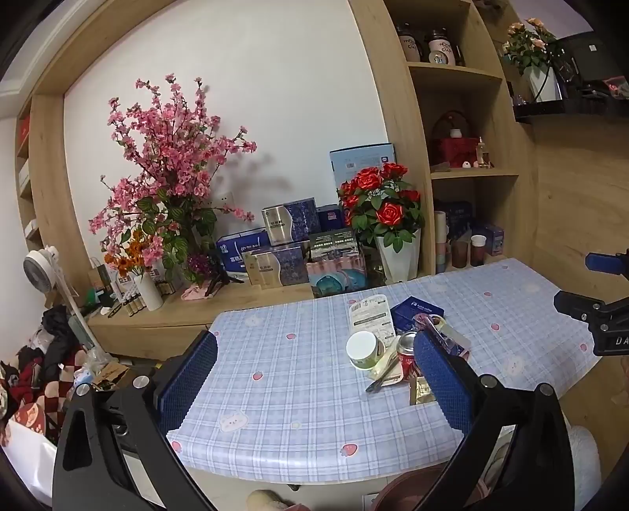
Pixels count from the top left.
1. Estimate the camera's range to the spot at (289, 163). Use centimeters. Number only.
102.3
2. Less than 50 centimeters between the lens and the spot at (442, 258)? Answer yes or no.
no
3. Which is at a greater distance from the camera, the spot at (486, 262) or the spot at (196, 300)?
spot at (196, 300)
4. Give me the depth of the spot at (317, 56). Use centimeters. Number only.
80.9
